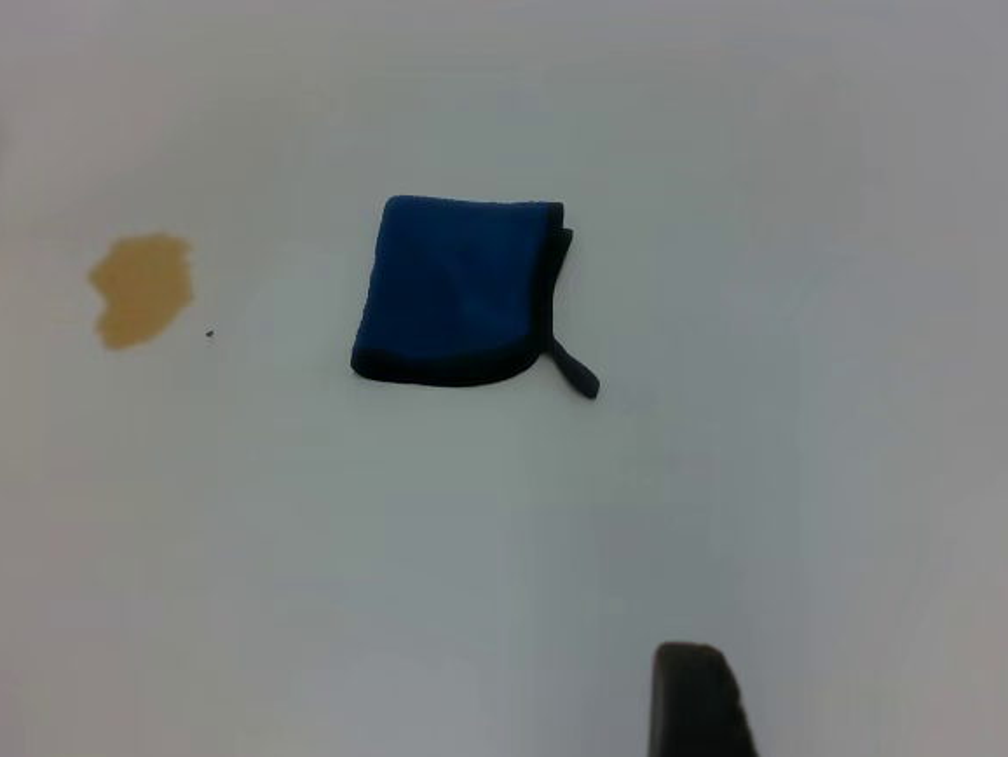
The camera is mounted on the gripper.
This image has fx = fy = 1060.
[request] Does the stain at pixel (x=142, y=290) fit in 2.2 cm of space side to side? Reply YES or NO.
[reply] NO.
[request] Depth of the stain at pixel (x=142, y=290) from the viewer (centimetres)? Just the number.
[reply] 60.8
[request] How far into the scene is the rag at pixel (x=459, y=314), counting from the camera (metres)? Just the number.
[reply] 0.579
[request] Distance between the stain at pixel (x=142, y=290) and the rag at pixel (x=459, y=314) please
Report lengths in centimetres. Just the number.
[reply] 18.5
